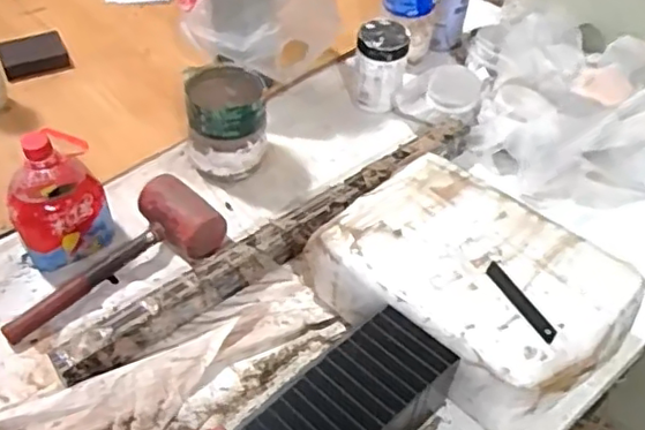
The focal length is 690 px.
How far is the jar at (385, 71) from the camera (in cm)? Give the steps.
Endpoints: (384, 17), (374, 113)
Actual span ≈ 13.6 cm
Span in pixels = sqrt((384 - 374)^2 + (113 - 17)^2) = 97 px
Distance from the camera = focal length * actual span / span in pixels = 690 * 13.6 / 97 = 96.7 cm
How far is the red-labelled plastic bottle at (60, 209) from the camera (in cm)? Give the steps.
Endpoints: (27, 133), (77, 261)
Actual span ≈ 15.9 cm
Span in pixels = sqrt((77 - 27)^2 + (261 - 133)^2) = 137 px
Distance from the camera = focal length * actual span / span in pixels = 690 * 15.9 / 137 = 80.1 cm
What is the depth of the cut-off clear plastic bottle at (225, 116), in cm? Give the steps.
Endpoints: (225, 64), (225, 181)
Actual span ≈ 15.2 cm
Span in pixels = 181 - 64 = 117 px
Distance from the camera = focal length * actual span / span in pixels = 690 * 15.2 / 117 = 89.6 cm
